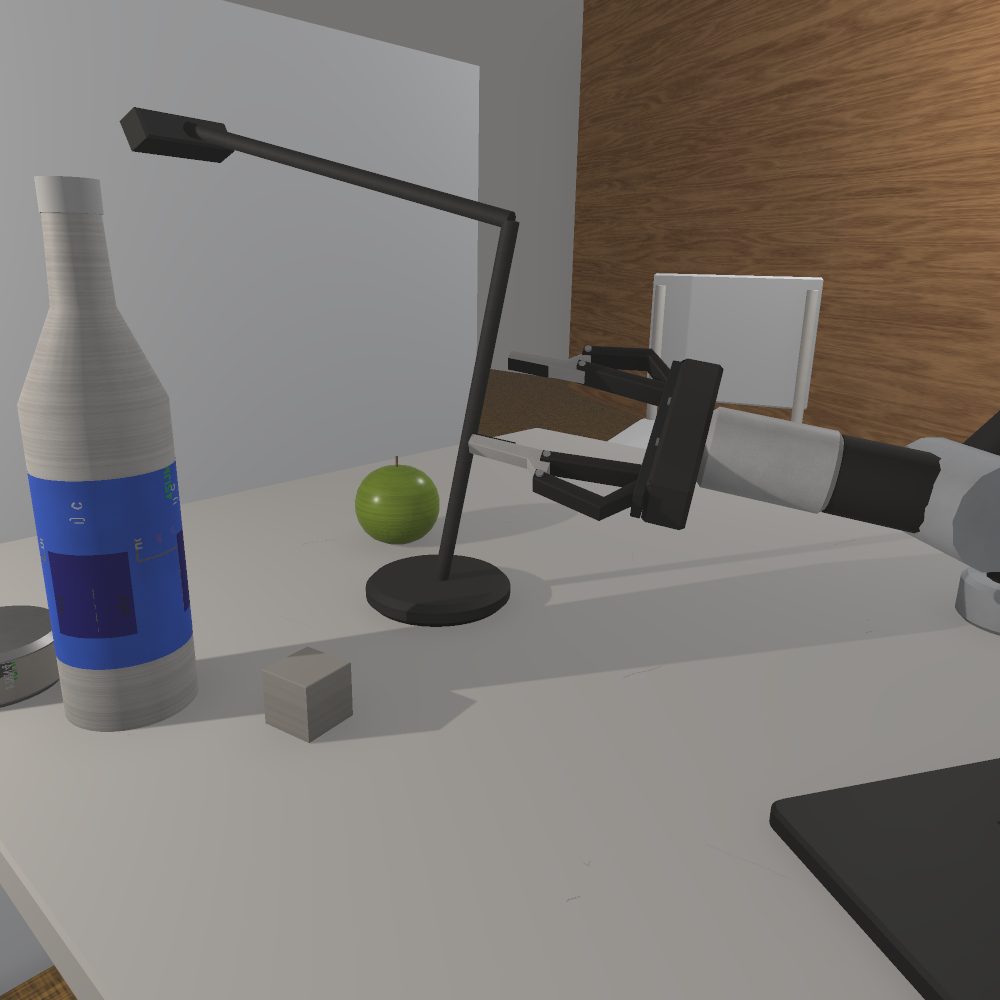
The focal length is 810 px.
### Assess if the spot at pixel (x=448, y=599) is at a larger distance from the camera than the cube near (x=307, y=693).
Yes

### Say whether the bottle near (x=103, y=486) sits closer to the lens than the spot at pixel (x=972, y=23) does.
Yes

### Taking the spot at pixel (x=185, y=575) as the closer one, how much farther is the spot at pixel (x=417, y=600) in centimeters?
12.2

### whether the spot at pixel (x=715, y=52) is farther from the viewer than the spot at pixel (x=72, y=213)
Yes

